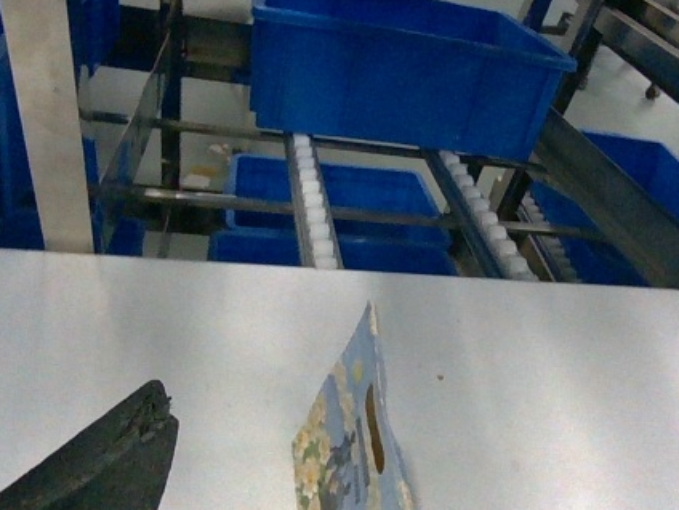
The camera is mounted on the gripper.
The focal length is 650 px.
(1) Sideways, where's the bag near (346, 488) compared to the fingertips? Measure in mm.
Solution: 28 to the left
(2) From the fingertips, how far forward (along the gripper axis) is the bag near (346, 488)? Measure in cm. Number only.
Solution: 15.3
